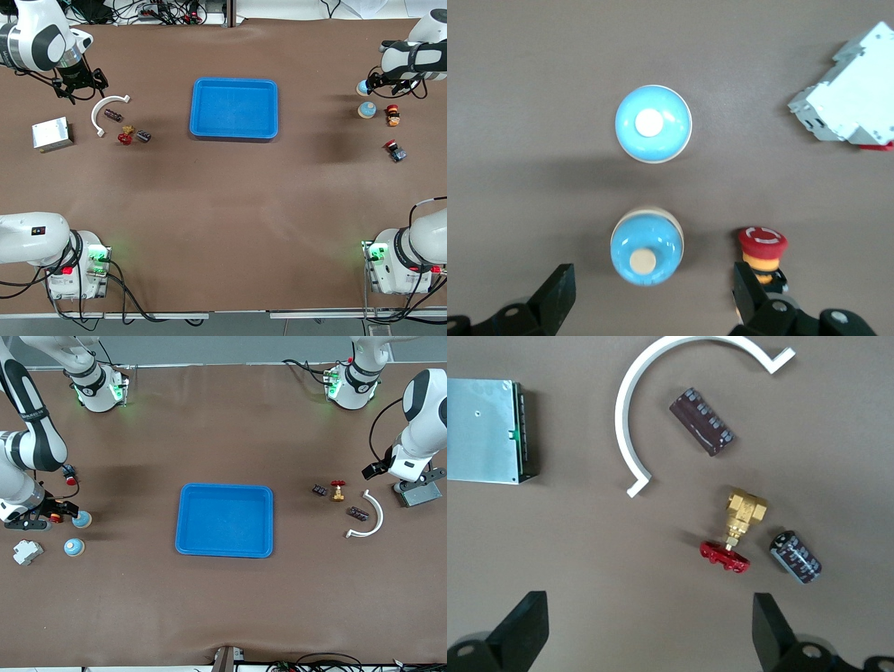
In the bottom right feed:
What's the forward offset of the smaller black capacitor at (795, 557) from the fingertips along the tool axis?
6.7 inches

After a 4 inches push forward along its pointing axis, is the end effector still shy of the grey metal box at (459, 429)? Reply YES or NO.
YES

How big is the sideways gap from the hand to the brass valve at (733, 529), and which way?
2.7 inches to the right

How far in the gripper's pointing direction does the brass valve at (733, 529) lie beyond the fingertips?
6.7 inches

